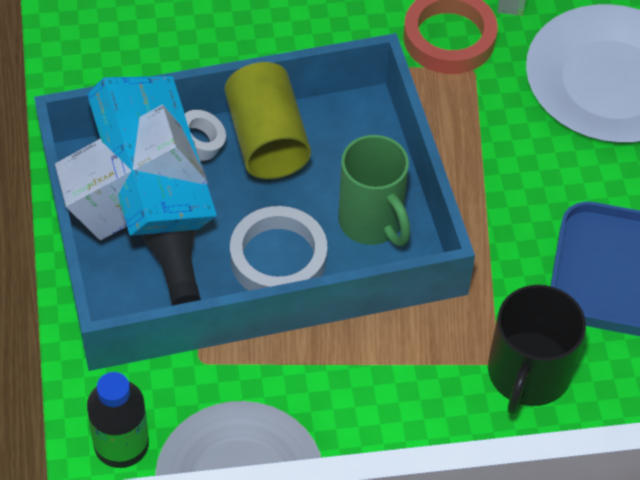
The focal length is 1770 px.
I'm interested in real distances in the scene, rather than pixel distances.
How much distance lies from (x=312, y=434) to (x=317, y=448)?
32mm

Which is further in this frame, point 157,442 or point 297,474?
point 157,442

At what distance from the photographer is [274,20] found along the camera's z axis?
2.049 m

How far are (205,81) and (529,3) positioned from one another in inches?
16.35

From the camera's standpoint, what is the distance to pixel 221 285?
1.842 m

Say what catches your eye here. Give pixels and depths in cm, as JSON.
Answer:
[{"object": "bottle", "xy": [118, 421], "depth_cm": 165.6}]

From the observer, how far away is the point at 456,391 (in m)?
1.783

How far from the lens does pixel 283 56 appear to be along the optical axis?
75.67 inches

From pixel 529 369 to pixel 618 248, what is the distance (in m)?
0.237

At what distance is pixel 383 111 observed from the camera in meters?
1.975

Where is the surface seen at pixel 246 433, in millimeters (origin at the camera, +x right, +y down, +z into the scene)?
(-72, 190, 1742)

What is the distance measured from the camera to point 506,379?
1.754 m

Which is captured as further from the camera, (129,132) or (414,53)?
(414,53)

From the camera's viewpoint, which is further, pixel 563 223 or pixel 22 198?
pixel 22 198

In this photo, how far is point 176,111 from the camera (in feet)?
5.992

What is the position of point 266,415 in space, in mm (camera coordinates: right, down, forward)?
(-53, 173, 1744)

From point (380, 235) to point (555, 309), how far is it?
0.209 m

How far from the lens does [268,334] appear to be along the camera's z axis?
1813mm
